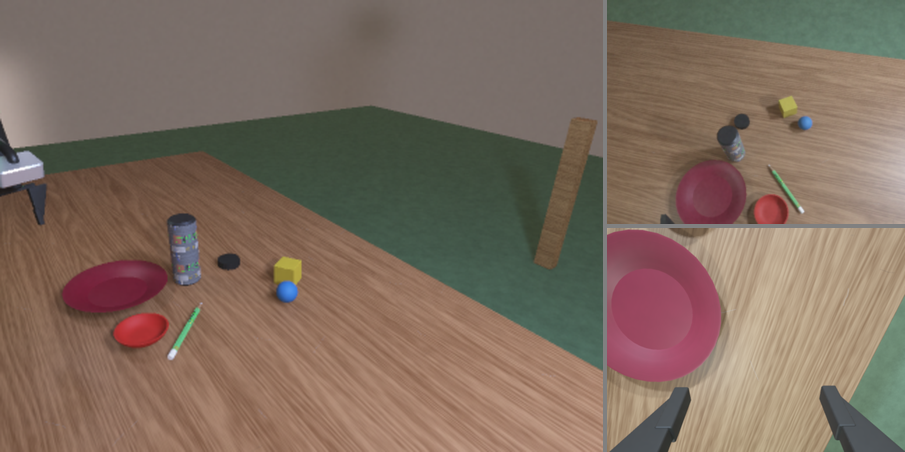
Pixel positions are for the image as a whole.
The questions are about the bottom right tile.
Operator: How far to go forward till I'm level with the plate at (x=658, y=307)? (in inches)
Robot: around 6.7 inches
Operator: lateral delta fingertips to the plate at (x=658, y=307)
(in inches)
Robot: 4.9 inches left
